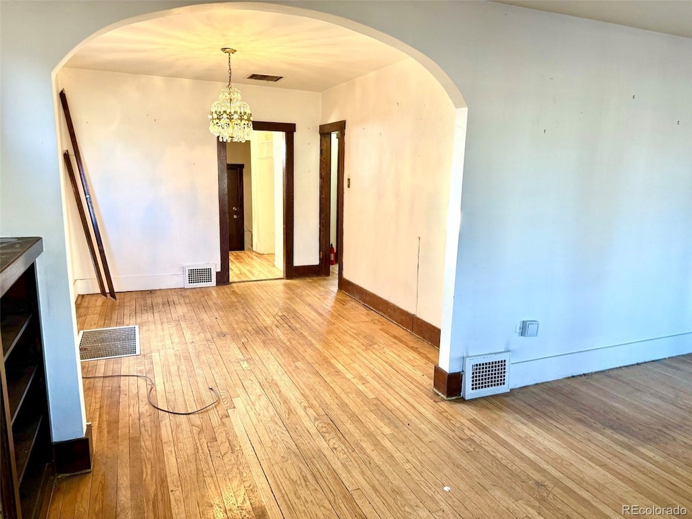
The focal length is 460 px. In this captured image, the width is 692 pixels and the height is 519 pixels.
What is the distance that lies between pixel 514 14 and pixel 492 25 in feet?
0.60

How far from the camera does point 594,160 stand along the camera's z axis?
3377mm

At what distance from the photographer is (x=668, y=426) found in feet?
9.71

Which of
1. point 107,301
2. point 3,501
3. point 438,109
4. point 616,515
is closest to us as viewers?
point 3,501

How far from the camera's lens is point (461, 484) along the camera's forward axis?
93.8 inches

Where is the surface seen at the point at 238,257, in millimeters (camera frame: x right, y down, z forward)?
(-2000, -44, 8578)

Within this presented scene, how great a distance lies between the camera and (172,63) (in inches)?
190

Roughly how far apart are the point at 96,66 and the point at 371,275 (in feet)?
12.6

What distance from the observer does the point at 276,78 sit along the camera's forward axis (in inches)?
218

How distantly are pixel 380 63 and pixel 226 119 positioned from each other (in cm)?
170

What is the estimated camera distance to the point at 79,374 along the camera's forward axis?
2357mm

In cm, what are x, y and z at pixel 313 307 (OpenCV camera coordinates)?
(-39, 56, 544)

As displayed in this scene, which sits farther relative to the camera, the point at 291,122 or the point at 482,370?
the point at 291,122

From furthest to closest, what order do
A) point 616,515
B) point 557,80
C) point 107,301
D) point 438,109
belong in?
1. point 107,301
2. point 438,109
3. point 557,80
4. point 616,515

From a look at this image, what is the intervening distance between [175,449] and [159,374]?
1.08 meters

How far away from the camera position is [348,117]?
5.73 metres

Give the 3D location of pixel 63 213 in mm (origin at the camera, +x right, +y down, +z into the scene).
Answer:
(-1356, -219, 2223)

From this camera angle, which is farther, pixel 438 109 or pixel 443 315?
pixel 438 109

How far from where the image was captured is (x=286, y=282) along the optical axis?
6645 mm

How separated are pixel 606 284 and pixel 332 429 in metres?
2.43

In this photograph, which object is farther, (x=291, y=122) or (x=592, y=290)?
(x=291, y=122)

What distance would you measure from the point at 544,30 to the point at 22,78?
2997 mm

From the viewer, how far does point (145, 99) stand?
18.4 ft
